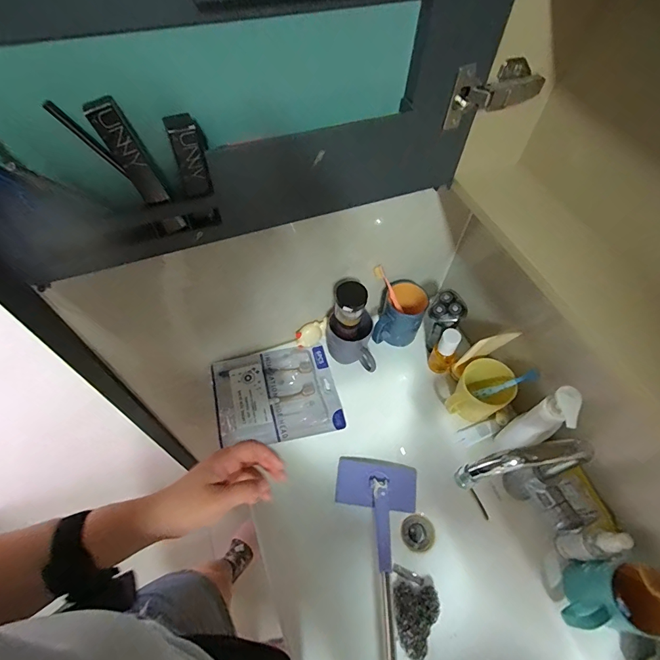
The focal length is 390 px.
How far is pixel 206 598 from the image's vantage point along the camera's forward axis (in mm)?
670

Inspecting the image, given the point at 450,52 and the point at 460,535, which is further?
the point at 460,535

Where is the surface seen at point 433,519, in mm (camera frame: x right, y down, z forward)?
(199, 365, 740)

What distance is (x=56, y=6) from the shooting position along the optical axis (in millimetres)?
266

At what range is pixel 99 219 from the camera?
34.3 centimetres

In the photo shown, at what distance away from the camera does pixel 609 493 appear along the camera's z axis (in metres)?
0.557

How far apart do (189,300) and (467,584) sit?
67.9 cm

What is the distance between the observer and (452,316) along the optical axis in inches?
25.86

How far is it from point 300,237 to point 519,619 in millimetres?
691

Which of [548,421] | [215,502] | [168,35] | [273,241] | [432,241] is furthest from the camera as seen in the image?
[432,241]

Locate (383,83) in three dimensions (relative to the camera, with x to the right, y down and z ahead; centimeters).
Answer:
(5.2, -23.9, 37.3)

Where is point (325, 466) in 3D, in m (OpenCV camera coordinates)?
(-0.009, 0.273, 0.771)

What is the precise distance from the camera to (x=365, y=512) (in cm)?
72.4

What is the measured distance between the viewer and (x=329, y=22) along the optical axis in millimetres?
307

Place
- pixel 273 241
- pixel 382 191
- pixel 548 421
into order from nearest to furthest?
pixel 382 191 → pixel 548 421 → pixel 273 241

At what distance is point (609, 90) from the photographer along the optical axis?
442 mm

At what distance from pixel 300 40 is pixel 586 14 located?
11.85 inches

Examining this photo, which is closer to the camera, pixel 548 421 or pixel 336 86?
pixel 336 86

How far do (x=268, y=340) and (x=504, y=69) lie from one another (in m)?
0.551

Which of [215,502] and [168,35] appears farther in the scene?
[215,502]

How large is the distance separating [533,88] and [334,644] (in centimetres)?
79.1

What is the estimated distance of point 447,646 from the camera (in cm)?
60.9

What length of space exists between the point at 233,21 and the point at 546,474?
637mm
